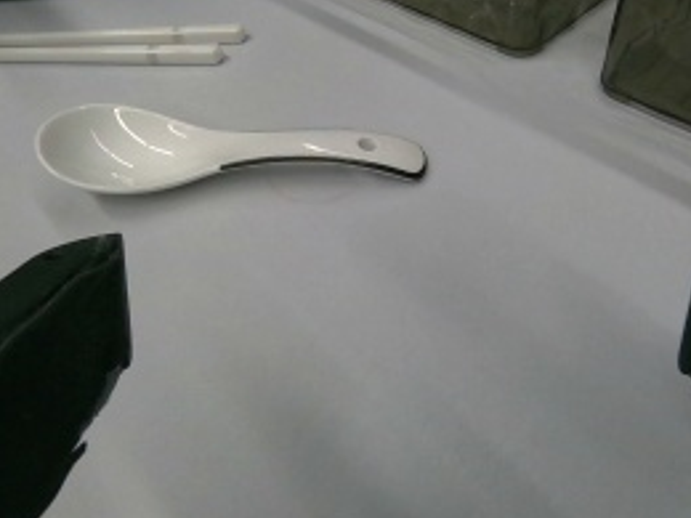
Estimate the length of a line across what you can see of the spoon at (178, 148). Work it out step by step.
True size ≈ 13.1 cm
Opposite edges: (38, 148), (418, 148)
Size in pixels = 418 - 38 = 380 px
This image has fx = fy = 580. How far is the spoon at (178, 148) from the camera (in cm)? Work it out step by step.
Depth = focal length * true size / size in pixels = 580 * 13.1 / 380 = 20.0 cm
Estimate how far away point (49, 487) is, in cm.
6.5
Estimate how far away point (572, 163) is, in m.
0.186
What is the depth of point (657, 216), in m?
0.167
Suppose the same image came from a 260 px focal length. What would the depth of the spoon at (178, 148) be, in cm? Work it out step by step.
Depth = focal length * true size / size in pixels = 260 * 13.1 / 380 = 9.0 cm
